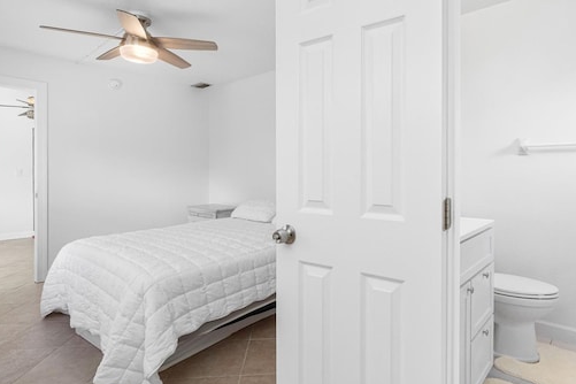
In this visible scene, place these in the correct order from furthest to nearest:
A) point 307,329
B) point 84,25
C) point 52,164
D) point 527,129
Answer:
1. point 52,164
2. point 84,25
3. point 527,129
4. point 307,329

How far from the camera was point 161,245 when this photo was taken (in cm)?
271

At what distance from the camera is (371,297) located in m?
1.11

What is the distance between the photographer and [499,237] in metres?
2.46

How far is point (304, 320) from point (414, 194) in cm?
65

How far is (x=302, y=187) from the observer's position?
1.28 metres

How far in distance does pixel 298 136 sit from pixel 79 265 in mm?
2085

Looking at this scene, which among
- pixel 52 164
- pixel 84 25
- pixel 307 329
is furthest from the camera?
pixel 52 164

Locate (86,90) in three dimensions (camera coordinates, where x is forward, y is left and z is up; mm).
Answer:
(4280, 2401, 1236)

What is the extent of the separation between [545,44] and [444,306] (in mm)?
2287

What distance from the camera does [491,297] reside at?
1.80m

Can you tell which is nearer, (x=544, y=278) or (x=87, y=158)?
(x=544, y=278)

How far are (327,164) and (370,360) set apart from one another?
68 centimetres

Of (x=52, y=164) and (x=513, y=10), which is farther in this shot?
(x=52, y=164)

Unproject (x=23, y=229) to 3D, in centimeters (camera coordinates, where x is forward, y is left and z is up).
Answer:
(644, 461, -64)

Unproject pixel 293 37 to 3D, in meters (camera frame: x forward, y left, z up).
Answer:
(1.28, -0.03, 0.60)

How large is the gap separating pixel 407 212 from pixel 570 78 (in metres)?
2.08

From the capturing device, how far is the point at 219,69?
4357 millimetres

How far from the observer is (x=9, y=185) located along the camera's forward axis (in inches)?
248

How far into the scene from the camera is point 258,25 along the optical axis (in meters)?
3.01

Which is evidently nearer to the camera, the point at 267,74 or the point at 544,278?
the point at 544,278

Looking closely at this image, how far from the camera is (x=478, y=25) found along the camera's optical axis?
249 cm

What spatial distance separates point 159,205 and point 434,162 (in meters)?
4.63
